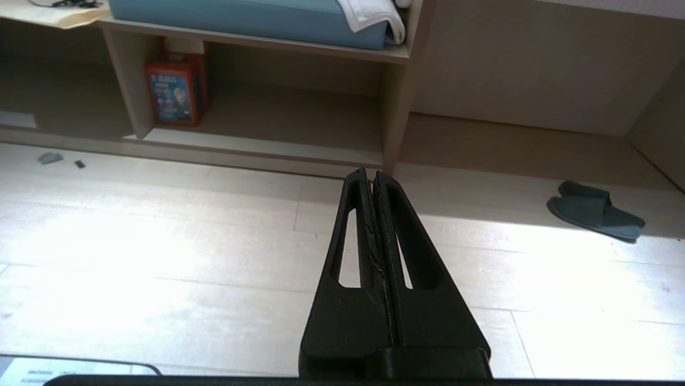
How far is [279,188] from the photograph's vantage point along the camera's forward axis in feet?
3.602

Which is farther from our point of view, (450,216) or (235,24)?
(450,216)

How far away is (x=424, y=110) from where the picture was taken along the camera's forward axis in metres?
1.554

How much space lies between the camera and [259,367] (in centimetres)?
69.3

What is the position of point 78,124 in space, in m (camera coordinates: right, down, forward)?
(-0.868, -0.225, 1.110)

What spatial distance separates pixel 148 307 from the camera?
0.756 metres

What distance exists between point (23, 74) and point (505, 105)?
1.935 m

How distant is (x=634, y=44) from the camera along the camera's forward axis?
1.355 m

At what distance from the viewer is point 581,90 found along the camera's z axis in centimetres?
147.6

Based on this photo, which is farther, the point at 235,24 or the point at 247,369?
the point at 235,24

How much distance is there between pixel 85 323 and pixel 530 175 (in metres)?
1.430

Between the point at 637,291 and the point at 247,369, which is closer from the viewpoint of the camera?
the point at 247,369

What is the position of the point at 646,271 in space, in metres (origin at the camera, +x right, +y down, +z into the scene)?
(0.892, 0.229, 1.017)

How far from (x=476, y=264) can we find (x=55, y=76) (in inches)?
64.31

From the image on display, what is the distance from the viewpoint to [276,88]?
143.3 cm

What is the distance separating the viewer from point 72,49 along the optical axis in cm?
137.0

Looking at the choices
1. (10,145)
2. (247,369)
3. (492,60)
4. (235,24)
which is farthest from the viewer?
(492,60)

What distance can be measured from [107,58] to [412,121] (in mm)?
1285

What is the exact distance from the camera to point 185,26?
0.882 metres

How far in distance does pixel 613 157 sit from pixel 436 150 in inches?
31.60

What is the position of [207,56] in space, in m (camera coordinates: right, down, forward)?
(-0.488, -0.488, 1.217)

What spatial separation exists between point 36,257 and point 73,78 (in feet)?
2.705

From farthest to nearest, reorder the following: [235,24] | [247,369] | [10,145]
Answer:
1. [10,145]
2. [235,24]
3. [247,369]
